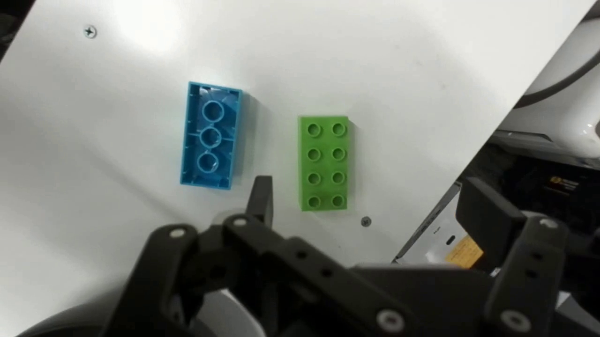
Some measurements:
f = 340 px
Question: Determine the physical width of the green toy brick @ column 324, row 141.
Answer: 1.3 inches or so.

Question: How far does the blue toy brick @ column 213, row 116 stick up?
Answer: It's 0.9 inches tall.

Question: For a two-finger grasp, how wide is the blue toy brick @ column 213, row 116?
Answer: Something like 1.2 inches.

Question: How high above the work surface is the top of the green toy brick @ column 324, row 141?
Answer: It reaches 0.8 inches.

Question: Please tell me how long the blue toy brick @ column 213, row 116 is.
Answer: Roughly 2.5 inches.

